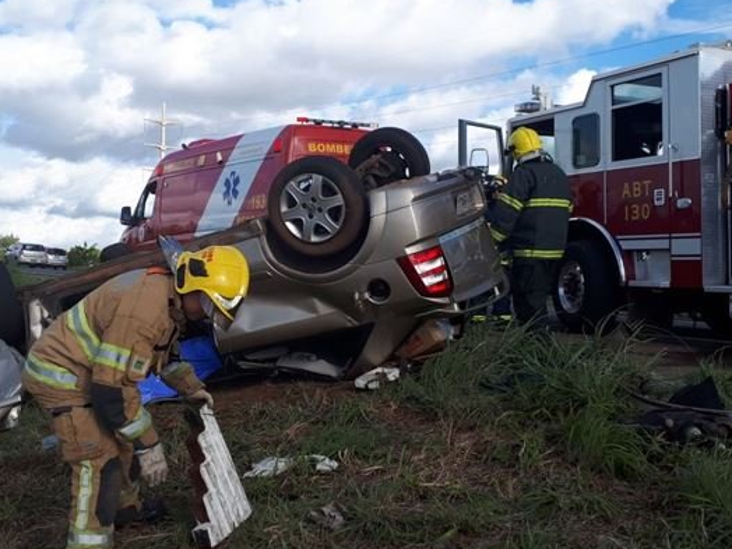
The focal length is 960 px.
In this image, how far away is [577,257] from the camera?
9485 millimetres

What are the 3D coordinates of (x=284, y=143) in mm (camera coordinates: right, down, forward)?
(-795, -1277, 9229)

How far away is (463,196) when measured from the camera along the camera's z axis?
5500 millimetres

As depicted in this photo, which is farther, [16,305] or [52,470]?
[16,305]

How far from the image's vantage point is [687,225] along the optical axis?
28.4 ft

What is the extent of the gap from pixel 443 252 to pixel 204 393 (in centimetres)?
183

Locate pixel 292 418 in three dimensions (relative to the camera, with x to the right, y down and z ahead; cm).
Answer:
(-37, 73, 491)

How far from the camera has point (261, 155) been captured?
9503mm

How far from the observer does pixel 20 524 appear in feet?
13.7

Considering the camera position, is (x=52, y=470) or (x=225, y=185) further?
(x=225, y=185)

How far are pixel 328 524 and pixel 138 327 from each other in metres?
0.99

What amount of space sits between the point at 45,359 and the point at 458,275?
2472 millimetres

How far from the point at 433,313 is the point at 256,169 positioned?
4.64 m

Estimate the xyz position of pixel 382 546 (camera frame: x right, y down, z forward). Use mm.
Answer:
(54, 941, 3391)

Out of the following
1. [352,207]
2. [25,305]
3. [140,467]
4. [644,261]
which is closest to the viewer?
[140,467]

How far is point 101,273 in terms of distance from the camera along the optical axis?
19.8 feet

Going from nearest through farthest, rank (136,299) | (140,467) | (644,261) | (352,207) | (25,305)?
(136,299) < (140,467) < (352,207) < (25,305) < (644,261)

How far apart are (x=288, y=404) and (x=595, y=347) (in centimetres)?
165

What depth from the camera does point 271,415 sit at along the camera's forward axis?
5.02 meters

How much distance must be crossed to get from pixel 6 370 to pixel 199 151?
521 centimetres

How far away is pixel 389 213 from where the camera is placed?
515 centimetres

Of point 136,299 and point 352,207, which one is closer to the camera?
point 136,299

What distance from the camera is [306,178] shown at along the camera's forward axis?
5.23 m
